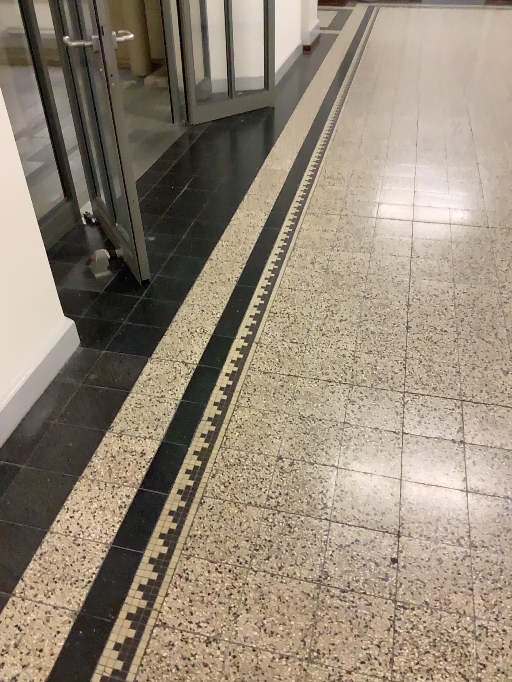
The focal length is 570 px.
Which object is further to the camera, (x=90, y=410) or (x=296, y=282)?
(x=296, y=282)

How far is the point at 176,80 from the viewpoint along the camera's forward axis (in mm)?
4281

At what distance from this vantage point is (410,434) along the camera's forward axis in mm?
1959

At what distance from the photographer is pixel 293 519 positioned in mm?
1703

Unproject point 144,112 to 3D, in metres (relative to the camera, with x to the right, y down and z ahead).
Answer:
(-0.94, -1.88, 4.80)

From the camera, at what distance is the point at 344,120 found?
4.58 meters

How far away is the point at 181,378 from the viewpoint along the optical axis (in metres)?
2.20

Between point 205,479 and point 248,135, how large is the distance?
3.21 metres

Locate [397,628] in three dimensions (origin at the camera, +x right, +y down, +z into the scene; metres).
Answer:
(0.36, 0.76, 1.45)

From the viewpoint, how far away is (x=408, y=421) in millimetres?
2008

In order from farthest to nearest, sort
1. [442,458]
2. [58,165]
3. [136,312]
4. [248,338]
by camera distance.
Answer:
[58,165] → [136,312] → [248,338] → [442,458]

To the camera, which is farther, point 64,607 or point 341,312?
point 341,312

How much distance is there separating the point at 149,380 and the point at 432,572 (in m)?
1.19

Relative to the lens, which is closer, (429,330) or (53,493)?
(53,493)

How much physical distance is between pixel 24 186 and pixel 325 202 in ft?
6.24

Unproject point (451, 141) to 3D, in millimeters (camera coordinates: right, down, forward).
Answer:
(1438, -1416, 4160)

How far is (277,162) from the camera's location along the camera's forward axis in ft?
12.7

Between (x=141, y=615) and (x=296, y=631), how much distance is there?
40 centimetres

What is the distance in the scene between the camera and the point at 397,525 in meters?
1.68

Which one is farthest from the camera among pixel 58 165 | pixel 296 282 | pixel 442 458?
pixel 58 165

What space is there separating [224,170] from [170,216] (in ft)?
2.41

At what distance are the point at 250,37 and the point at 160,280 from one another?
277 centimetres

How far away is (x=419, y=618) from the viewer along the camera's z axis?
1.47 m
